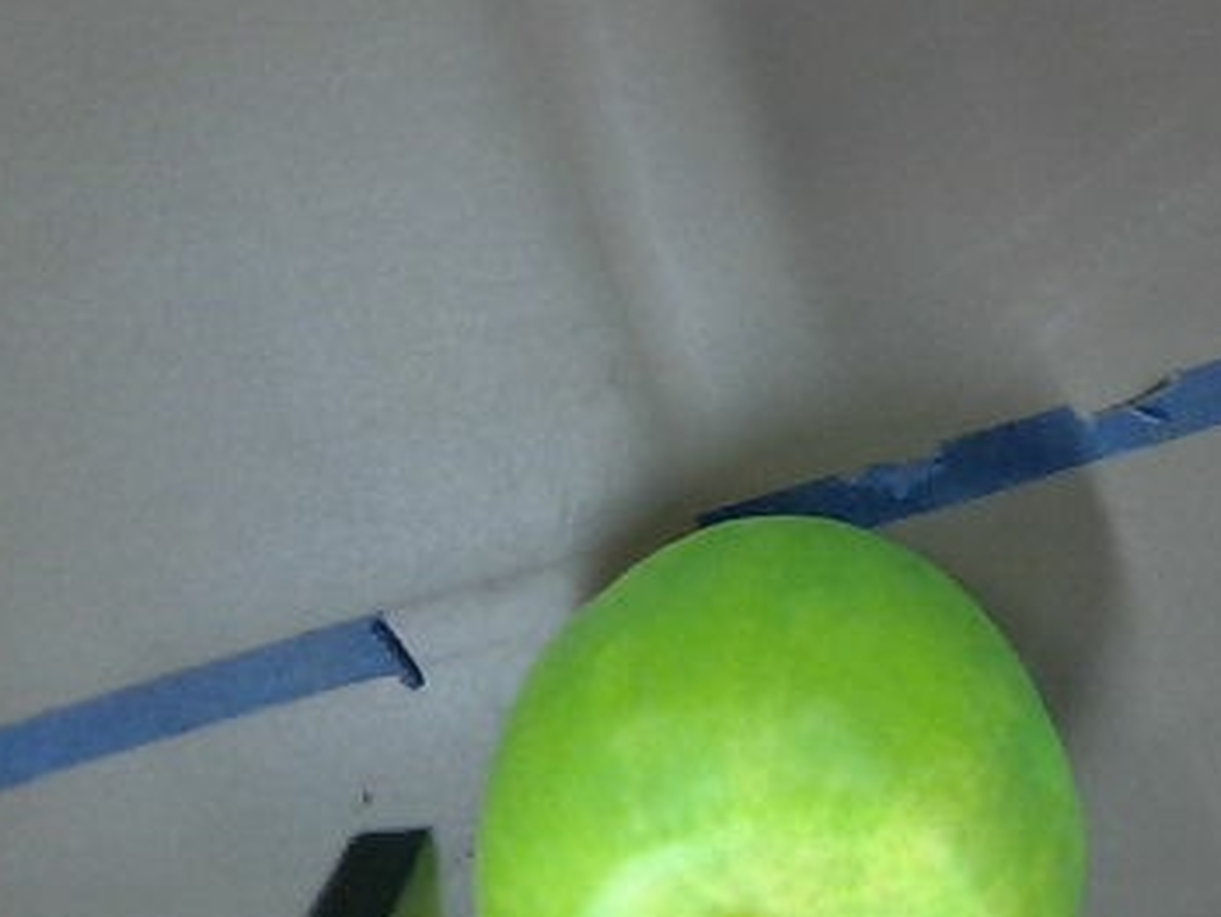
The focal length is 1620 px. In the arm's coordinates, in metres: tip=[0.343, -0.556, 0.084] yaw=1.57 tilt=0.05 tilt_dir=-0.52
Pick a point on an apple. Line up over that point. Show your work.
Apple: at (783, 814)
Going straight down, the gripper lands at: (908, 702)
Gap right in the image ≈ -0.015 m
Gap up in the image ≈ -0.009 m
Image right, in the arm's axes = (cos(yaw), sin(yaw)) = (cos(1.57), sin(1.57)) = (0.001, 1.000)
Image up, in the arm's axes = (-sin(yaw), cos(yaw)) = (-1.000, 0.001)
Move = gap right * image right + gap up * image up = -0.015 * (0.001, 1.000) + (-0.009) * (-1.000, 0.001) = (0.009, -0.015) m
Target = tip + move = (0.343, -0.556) + (0.009, -0.015) = (0.352, -0.571) m
Length of the move = sqrt(0.009^2 + (-0.015)^2) = 0.017 m
Lined up before the move (within 0.02 m)? 0.017 < 0.02, so yes
